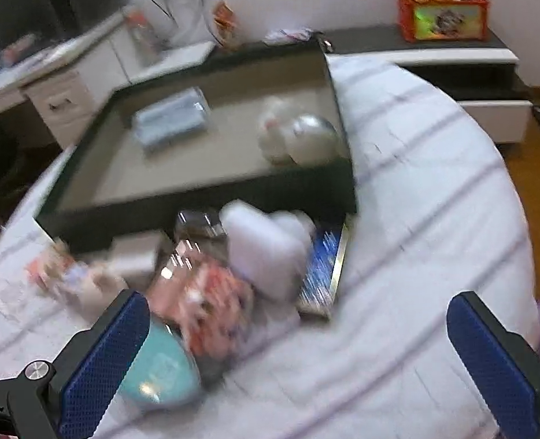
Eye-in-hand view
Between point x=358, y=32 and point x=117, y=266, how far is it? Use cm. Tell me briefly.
Straight-line distance, point x=117, y=266 to point x=358, y=32: 132.6 cm.
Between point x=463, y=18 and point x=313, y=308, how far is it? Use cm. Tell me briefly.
Straight-line distance, point x=313, y=308 to point x=463, y=18: 125.2 cm.
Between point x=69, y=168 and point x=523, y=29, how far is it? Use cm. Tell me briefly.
Straight-line distance, point x=523, y=29 to point x=69, y=168: 169.6 cm.
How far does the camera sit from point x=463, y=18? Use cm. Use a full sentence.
The distance from the camera to point x=463, y=18 is 97.3 cm.
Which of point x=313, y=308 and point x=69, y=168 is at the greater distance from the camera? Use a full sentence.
Out of point x=313, y=308 and point x=69, y=168, the one further from the camera is point x=69, y=168.
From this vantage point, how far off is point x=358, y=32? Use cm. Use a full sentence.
The camera depth at point x=358, y=32 is 123.6 cm.
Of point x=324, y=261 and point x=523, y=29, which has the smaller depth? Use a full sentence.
Of point x=324, y=261 and point x=523, y=29, the lower depth value goes to point x=324, y=261.
